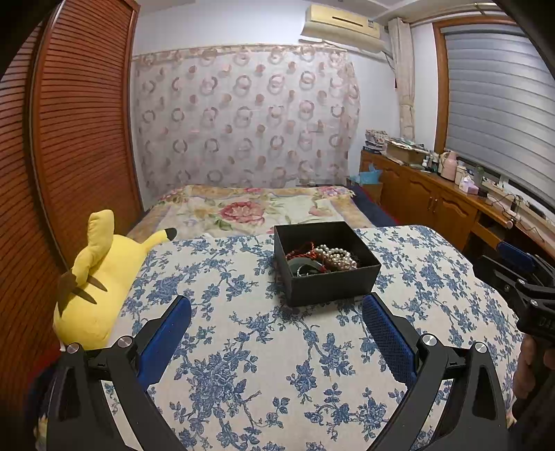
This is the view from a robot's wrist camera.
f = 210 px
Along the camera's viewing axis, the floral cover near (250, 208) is 48.1 inches out.
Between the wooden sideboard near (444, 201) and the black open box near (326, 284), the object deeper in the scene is the wooden sideboard.
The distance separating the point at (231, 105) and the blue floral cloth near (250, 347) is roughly 81.6 inches.
